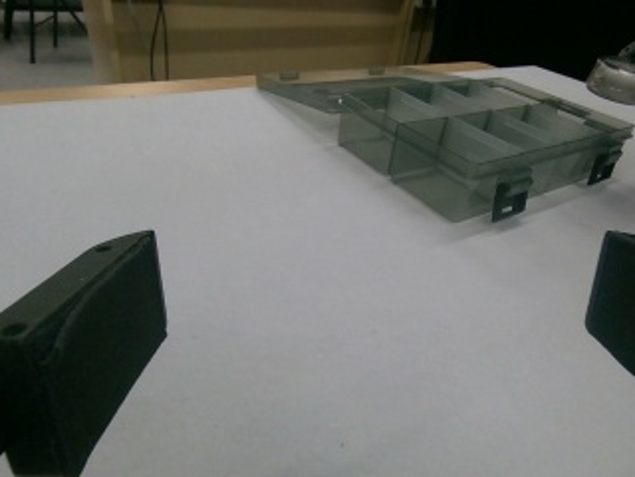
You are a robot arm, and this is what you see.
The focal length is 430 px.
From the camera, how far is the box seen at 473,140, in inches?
~11.1 inches.
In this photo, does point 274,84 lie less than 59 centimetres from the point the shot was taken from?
Yes.
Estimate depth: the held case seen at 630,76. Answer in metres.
~0.254 metres.
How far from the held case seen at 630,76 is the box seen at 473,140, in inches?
~3.8 inches.
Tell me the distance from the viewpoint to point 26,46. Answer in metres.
~2.782 metres.
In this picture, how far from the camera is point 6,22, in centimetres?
~299.1 centimetres.
